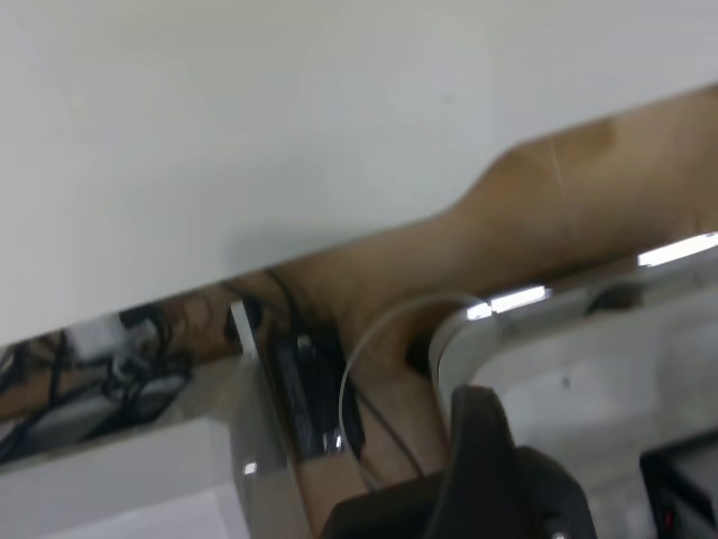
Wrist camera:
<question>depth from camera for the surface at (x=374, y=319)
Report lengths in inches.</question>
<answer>About 47.7 in</answer>
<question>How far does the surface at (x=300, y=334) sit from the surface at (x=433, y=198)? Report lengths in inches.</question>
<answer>About 32.6 in</answer>
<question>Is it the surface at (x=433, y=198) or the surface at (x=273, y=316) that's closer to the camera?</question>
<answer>The surface at (x=433, y=198)</answer>
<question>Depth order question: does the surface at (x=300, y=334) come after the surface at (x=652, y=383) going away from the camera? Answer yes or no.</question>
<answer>Yes</answer>
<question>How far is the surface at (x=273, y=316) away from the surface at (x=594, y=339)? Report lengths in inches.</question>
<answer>About 22.3 in</answer>
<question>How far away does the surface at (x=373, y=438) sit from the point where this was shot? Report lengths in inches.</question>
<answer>About 48.8 in</answer>
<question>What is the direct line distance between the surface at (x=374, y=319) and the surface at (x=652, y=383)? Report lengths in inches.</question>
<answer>About 19.7 in</answer>
